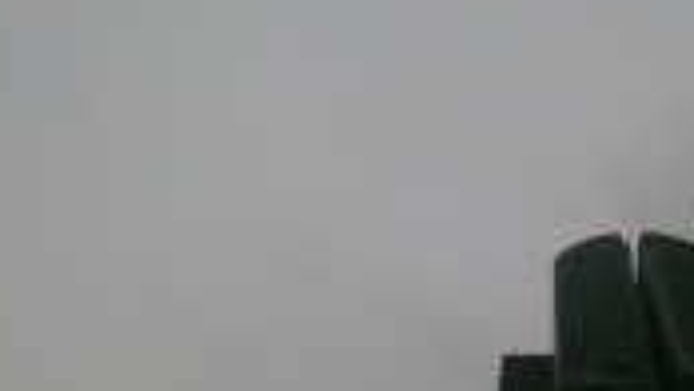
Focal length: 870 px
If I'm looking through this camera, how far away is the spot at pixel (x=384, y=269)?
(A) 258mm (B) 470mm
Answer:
A
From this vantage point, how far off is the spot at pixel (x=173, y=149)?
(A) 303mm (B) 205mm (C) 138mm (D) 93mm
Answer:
A
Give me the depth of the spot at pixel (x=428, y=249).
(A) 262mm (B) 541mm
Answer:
A
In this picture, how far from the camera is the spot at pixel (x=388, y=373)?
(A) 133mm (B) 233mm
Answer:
B
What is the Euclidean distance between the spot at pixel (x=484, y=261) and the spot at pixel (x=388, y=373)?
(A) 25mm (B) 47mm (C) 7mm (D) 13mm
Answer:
B
